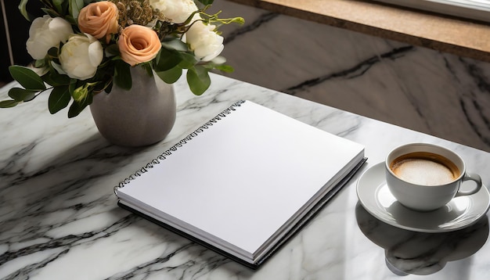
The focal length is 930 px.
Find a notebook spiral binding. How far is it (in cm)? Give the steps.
Location: (178, 145)
Edges: (113, 191), (243, 100)
Span in the image = √((243 - 113)² + (191 - 100)²) = 159 px
True span ≈ 20.1 cm
Distance = focal length · true span / span in the image = 930 · 20.1 / 159 = 117.6 cm
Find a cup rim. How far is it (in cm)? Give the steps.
Location: (426, 145)
Edges: (385, 157), (465, 166)
Span in the image = √((465 - 385)² + (166 - 157)²) = 81 px
True span ≈ 8.9 cm
Distance = focal length · true span / span in the image = 930 · 8.9 / 81 = 102.2 cm
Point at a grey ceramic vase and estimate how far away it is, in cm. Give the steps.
Location: (135, 111)
Edges: (96, 125), (174, 97)
Span in the image = √((174 - 96)² + (125 - 97)²) = 83 px
True span ≈ 10.2 cm
Distance = focal length · true span / span in the image = 930 · 10.2 / 83 = 114.3 cm
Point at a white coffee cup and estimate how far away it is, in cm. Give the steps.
Location: (426, 176)
Edges: (386, 170), (480, 183)
Span in the image = √((480 - 386)² + (183 - 170)²) = 95 px
True span ≈ 10.6 cm
Distance = focal length · true span / span in the image = 930 · 10.6 / 95 = 103.8 cm
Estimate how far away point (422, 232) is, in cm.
102.0
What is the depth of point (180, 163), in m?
1.110
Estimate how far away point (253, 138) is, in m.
1.150
